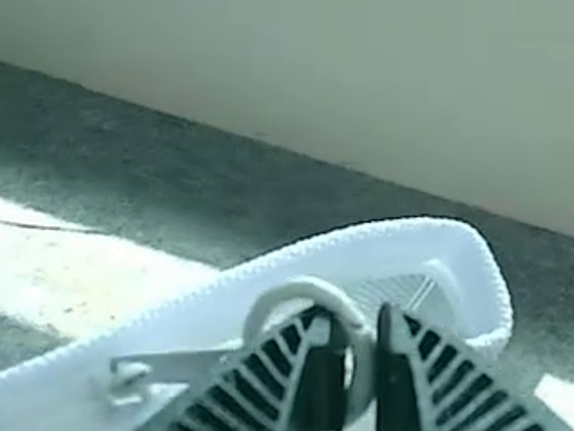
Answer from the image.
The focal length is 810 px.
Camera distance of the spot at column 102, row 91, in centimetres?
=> 59.7
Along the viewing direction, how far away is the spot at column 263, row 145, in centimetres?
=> 56.5
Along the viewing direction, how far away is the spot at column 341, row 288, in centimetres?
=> 15.3
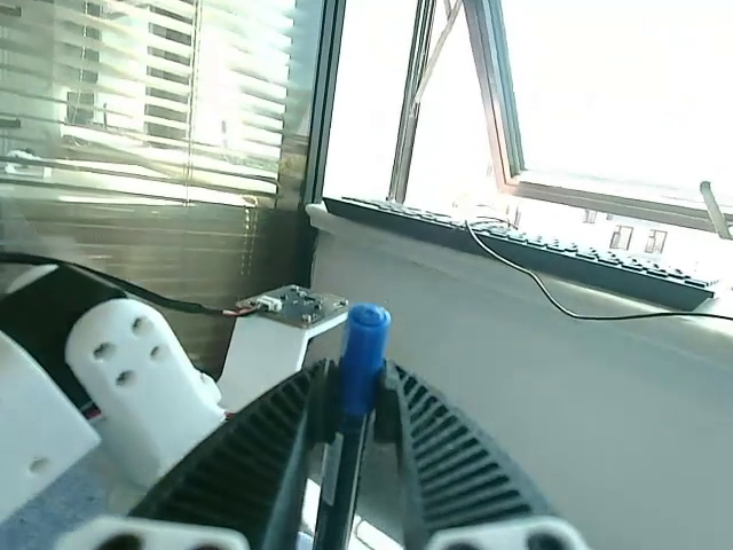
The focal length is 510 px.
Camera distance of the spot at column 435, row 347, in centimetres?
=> 61.6
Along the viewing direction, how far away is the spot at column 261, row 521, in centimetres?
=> 7.9
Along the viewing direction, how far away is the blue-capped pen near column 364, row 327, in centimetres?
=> 12.1
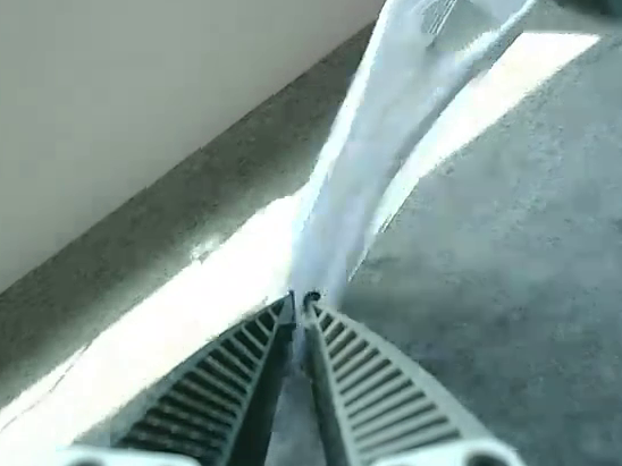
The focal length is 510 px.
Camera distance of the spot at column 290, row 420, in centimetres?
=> 26.9
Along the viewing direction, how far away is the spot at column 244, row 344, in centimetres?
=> 11.2
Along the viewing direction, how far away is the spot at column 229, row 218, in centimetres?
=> 39.5
